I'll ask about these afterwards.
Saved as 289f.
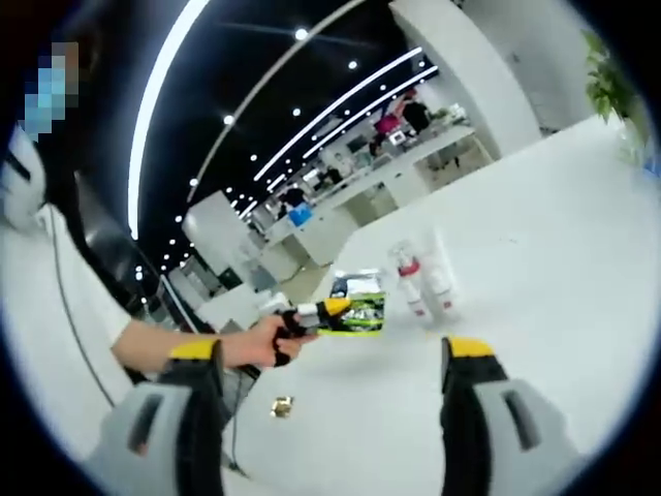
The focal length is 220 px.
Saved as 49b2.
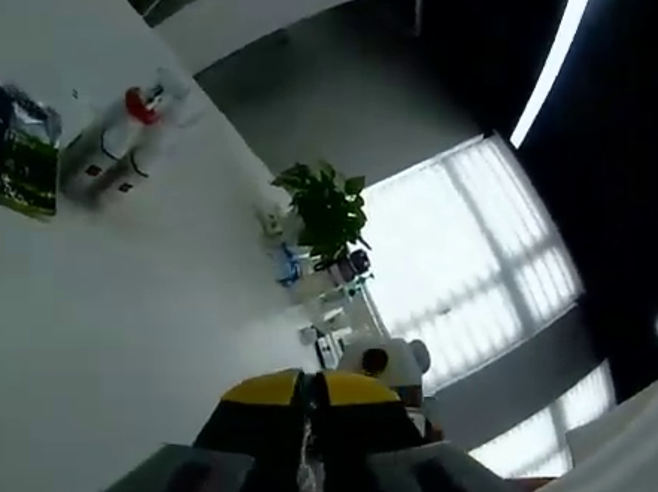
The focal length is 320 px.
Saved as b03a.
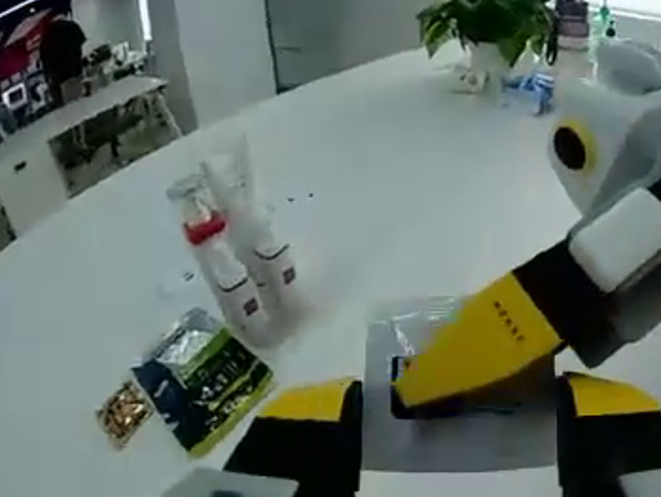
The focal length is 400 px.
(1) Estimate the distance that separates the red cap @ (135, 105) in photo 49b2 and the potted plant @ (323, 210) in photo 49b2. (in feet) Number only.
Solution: 2.7
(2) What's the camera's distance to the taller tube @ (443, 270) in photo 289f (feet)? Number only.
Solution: 1.0
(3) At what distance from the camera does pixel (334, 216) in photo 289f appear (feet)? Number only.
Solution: 9.4
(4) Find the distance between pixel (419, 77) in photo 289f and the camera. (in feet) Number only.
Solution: 13.3
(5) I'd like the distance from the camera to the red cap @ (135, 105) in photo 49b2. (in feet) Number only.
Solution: 0.8
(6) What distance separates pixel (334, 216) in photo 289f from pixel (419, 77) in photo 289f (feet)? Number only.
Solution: 15.6
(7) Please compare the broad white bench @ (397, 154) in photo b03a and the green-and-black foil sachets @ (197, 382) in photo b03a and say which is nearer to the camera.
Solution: green-and-black foil sachets
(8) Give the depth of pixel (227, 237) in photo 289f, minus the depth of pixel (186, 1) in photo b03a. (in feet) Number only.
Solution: 7.4
